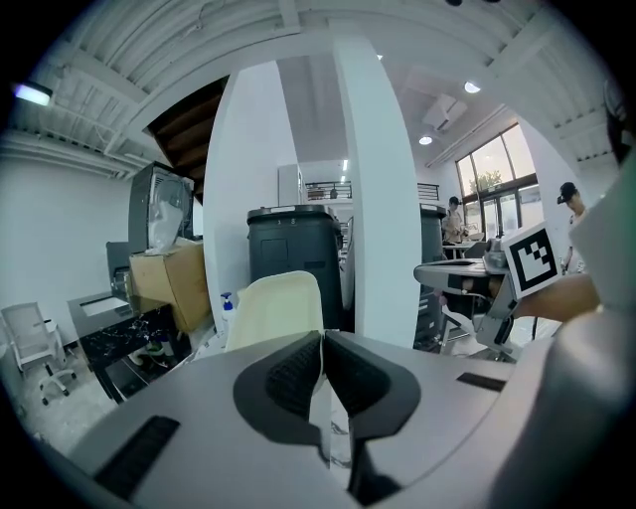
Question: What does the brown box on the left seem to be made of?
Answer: It seems to be made of cardboard.

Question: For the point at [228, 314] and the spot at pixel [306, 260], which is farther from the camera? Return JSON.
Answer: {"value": "spot at pixel [306, 260]"}

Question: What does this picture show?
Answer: A fisheye view past a gripper's dark jaws shows a bright white workshop or office with a cream chair, a large dark bin, a brown box and a few people on the right.

